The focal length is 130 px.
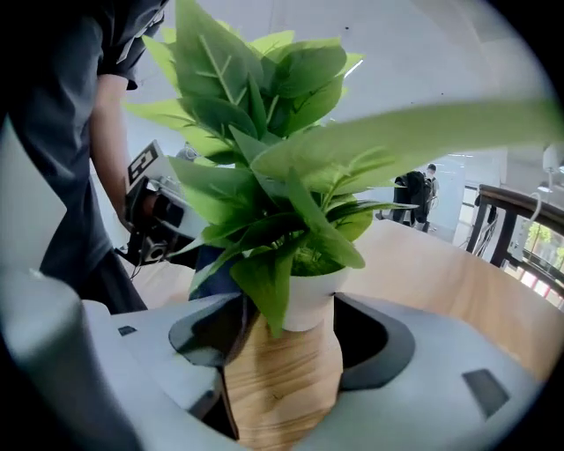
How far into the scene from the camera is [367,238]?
401 millimetres
